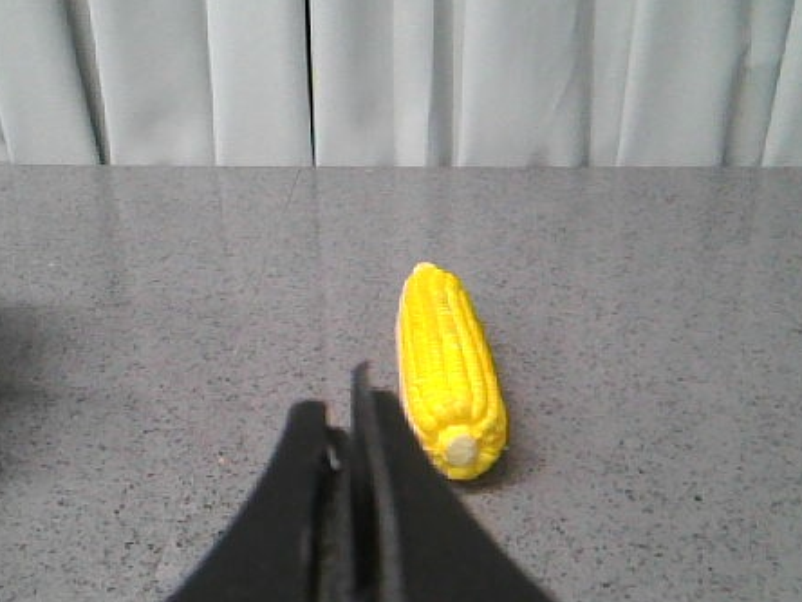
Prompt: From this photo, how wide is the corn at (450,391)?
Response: Roughly 46 mm

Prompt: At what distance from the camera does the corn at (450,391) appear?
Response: Roughly 410 mm

